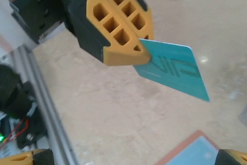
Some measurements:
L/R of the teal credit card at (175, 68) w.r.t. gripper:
Right.
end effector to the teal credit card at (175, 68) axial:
6.8 centimeters.
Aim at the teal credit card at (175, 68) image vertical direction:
Up.
